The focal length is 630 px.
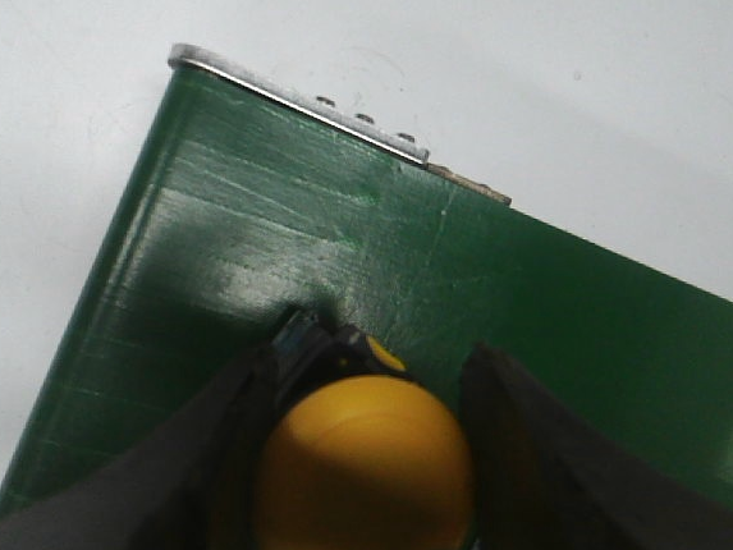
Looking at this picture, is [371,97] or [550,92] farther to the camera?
[550,92]

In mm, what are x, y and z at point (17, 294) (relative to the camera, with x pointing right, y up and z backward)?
(-127, -7, -231)

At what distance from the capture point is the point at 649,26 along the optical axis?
30.1cm

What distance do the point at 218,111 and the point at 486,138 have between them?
0.14 metres

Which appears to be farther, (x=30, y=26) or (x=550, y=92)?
(x=550, y=92)

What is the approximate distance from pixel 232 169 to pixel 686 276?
0.24 meters

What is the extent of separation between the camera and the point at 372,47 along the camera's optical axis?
26.5 centimetres

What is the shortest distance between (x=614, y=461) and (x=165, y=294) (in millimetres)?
131

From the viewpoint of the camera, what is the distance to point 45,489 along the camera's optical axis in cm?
17.1

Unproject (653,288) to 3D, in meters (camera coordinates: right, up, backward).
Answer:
(0.100, -0.005, -0.220)

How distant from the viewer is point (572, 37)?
29.0cm

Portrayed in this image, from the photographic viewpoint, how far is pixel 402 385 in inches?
4.63

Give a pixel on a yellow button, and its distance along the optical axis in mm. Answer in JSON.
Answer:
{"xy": [362, 475], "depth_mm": 108}

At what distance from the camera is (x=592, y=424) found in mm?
215

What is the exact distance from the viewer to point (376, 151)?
0.630ft

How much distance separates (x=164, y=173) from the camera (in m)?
0.18

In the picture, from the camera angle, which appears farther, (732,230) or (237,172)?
(732,230)

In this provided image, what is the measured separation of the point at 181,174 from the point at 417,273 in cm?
7.7
